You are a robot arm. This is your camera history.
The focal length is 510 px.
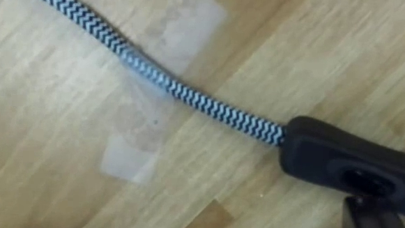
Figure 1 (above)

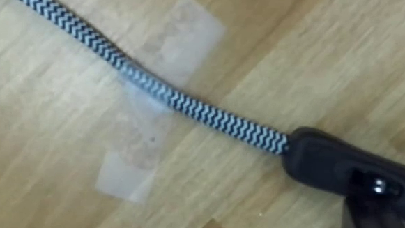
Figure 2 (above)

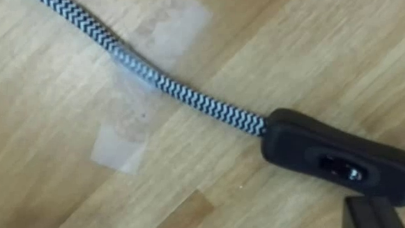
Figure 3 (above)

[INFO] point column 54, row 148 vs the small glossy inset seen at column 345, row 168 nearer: The small glossy inset seen at column 345, row 168
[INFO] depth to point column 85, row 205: 0.202 m
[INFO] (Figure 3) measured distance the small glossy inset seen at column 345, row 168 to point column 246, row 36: 0.060 m
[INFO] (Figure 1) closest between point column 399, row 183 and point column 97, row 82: Point column 399, row 183
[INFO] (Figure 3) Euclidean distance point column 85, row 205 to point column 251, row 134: 0.070 m
